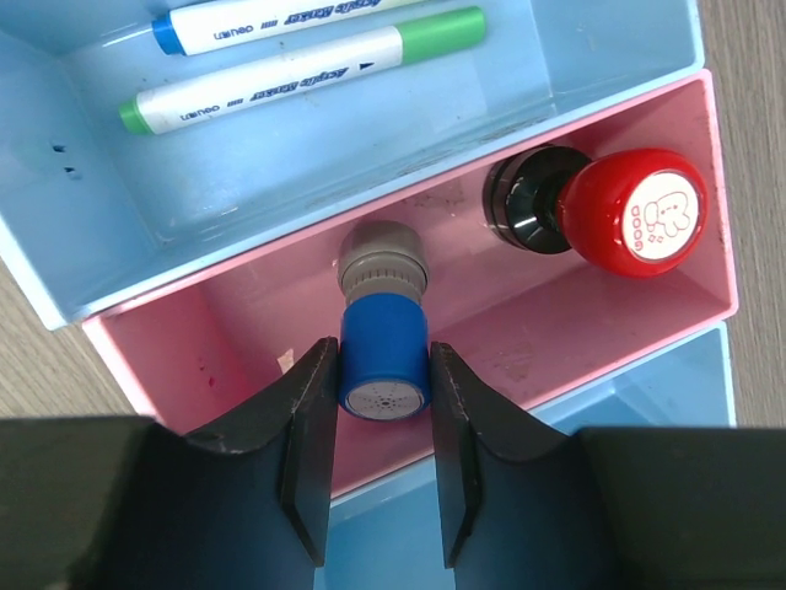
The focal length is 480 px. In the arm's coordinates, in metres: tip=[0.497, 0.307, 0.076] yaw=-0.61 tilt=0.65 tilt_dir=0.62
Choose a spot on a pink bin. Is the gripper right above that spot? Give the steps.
Pink bin: pixel (542, 325)
Where the gripper would land: (385, 352)
Gap right in the picture ≈ 0.062 m
Gap up in the picture ≈ 0.000 m
Picture right, in the arm's axes = (cos(yaw), sin(yaw)) = (cos(-0.61), sin(-0.61)) = (0.820, -0.573)
Picture up, in the arm's axes = (-sin(yaw), cos(yaw)) = (0.573, 0.820)
Move = gap right × picture right + gap up × picture up = 0.062 × (0.820, -0.573) + 0.000 × (0.573, 0.820) = (0.051, -0.036) m
New position = tip + move = (0.497, 0.307) + (0.051, -0.036) = (0.548, 0.271) m
Length of the move = √(0.051² + (-0.036)²) = 0.062 m
Lined up (within 0.02 m)? 0.062 ≥ 0.02, so no
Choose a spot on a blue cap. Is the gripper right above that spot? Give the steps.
Blue cap: pixel (165, 33)
Where the gripper would land: (385, 352)
Gap right in the picture ≈ -0.060 m
Gap up in the picture ≈ 0.095 m
Picture right, in the arm's axes = (cos(yaw), sin(yaw)) = (cos(-0.61), sin(-0.61)) = (0.820, -0.573)
Picture up, in the arm's axes = (-sin(yaw), cos(yaw)) = (0.573, 0.820)
Move = gap right × picture right + gap up × picture up = -0.060 × (0.820, -0.573) + 0.095 × (0.573, 0.820) = (0.005, 0.112) m
New position = tip + move = (0.497, 0.307) + (0.005, 0.112) = (0.502, 0.419) m
Length of the move = √(0.005² + 0.112²) = 0.112 m
Lined up (within 0.02 m)? 0.112 ≥ 0.02, so no
